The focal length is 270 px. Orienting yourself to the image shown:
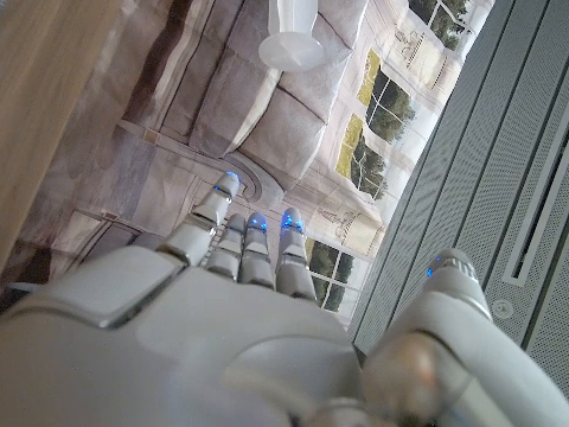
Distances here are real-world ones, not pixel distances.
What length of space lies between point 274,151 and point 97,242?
0.408 meters

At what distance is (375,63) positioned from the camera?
74.1cm

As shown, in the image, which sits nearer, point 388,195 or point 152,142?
point 152,142

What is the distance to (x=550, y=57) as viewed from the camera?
133.8cm

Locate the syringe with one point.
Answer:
(300,34)

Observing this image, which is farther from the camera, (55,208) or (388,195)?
(388,195)

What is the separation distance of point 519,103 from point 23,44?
6.135 feet

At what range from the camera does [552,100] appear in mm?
1249

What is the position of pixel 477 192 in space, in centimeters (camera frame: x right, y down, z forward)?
(100.0, -9.8, 137.3)

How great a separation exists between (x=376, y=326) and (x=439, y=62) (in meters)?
1.271

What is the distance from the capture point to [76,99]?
48.9cm

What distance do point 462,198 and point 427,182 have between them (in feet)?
0.834

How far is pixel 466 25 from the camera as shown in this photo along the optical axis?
850 millimetres

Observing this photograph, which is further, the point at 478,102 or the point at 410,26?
the point at 478,102

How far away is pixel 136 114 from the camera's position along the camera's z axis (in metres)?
0.513

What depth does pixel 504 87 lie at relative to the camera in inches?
58.21

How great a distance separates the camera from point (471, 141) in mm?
1508

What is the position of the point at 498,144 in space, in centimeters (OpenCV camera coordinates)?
(110.9, -33.0, 137.7)
